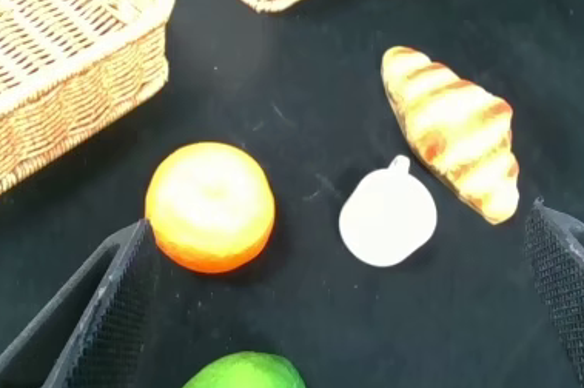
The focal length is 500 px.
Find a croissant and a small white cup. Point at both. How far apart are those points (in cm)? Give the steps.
Croissant: at (455, 119), depth ≈ 34.8 cm
Small white cup: at (387, 224), depth ≈ 30.6 cm
Difference in the image plane ≈ 9.3 cm
Depth difference = 34.8 − 30.6 = 4.2 cm
Total distance = √(difference in the image plane² + depth difference²) = √(9.3² + 4.2²) = 10.2 cm
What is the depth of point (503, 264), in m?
0.361
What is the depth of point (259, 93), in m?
0.366
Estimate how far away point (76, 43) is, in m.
0.332
